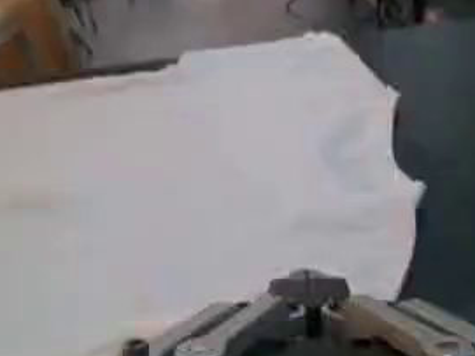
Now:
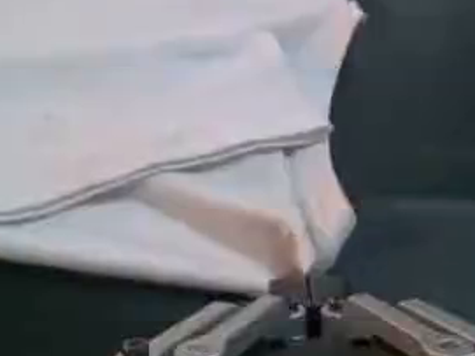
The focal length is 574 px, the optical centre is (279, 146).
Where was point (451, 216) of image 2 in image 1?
out of view
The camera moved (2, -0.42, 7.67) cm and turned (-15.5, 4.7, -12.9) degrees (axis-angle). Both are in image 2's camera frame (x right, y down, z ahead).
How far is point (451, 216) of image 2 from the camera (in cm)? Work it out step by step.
In image 1: out of view, so can't triangulate
Depth: about 26.2 cm
